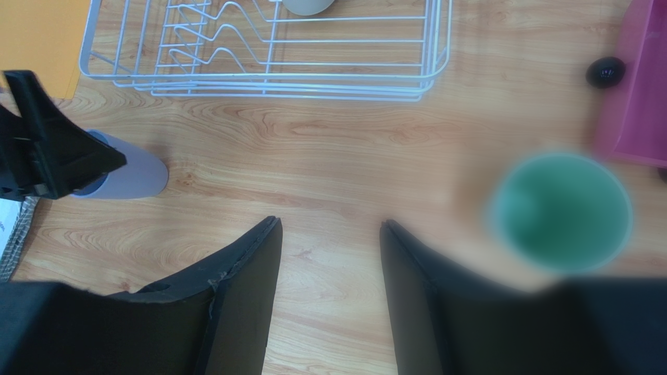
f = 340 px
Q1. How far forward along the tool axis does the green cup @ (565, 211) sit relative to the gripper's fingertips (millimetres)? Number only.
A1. 97

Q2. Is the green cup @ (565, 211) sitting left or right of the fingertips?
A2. right

